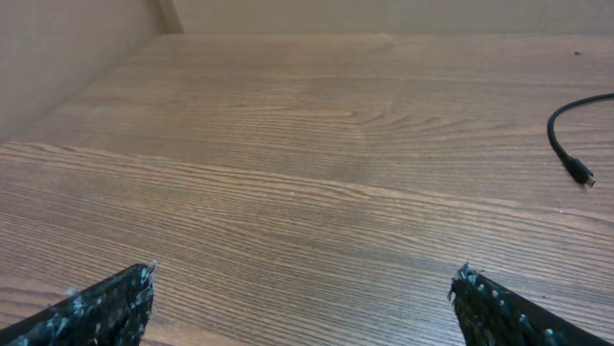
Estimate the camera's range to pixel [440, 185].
About 290 millimeters

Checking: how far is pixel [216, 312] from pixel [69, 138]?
About 352 millimeters

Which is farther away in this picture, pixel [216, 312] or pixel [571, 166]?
Pixel [571, 166]

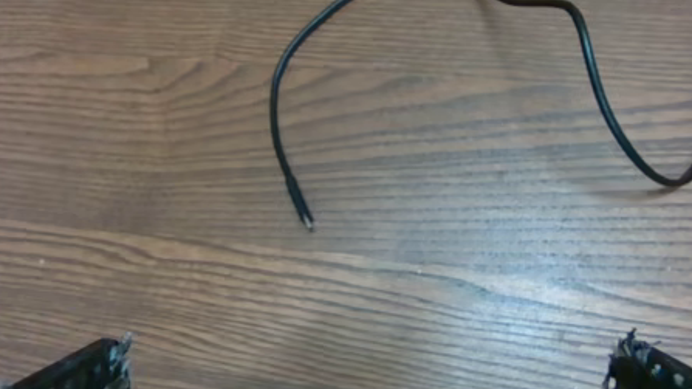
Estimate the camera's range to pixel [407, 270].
About 284 millimeters

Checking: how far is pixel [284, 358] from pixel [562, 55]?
About 248 millimeters

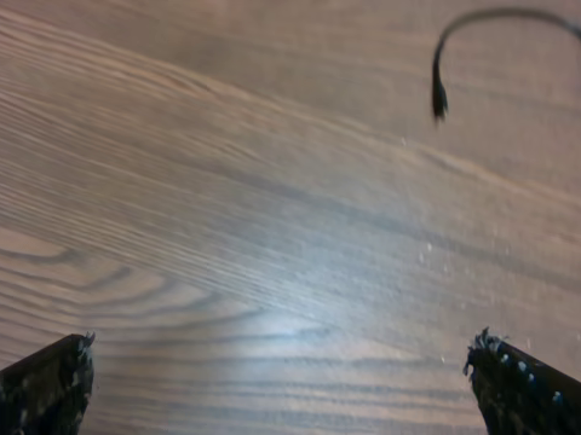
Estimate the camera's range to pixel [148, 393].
About 235 millimeters

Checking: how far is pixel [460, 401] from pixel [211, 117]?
About 268 millimeters

